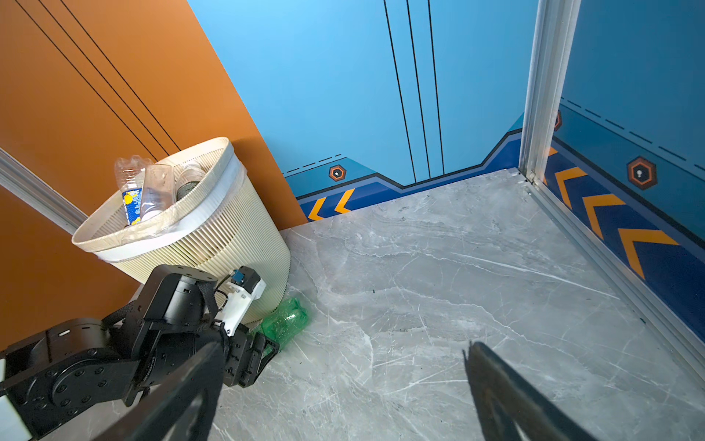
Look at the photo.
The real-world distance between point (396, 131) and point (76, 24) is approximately 628 mm.
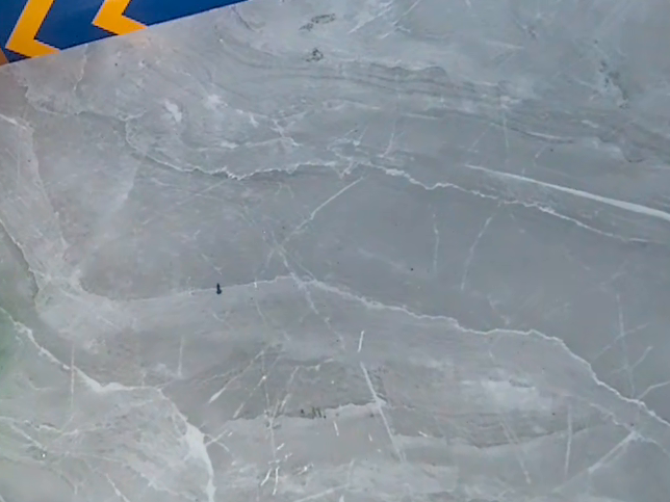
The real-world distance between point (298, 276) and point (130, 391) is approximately 118 mm.
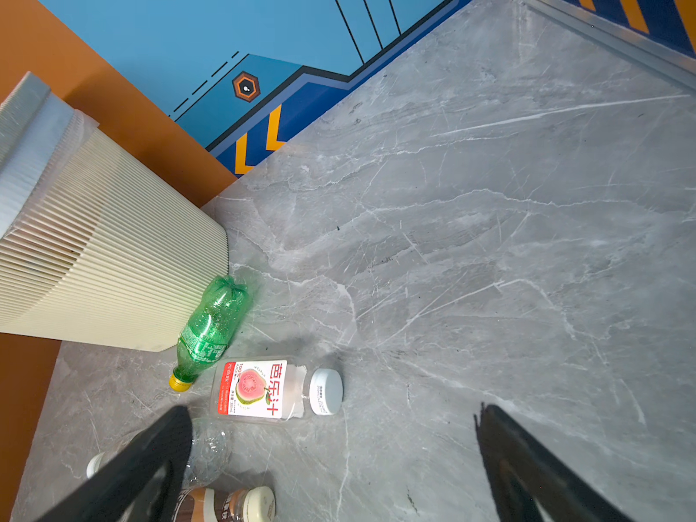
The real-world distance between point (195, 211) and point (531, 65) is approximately 512 mm.
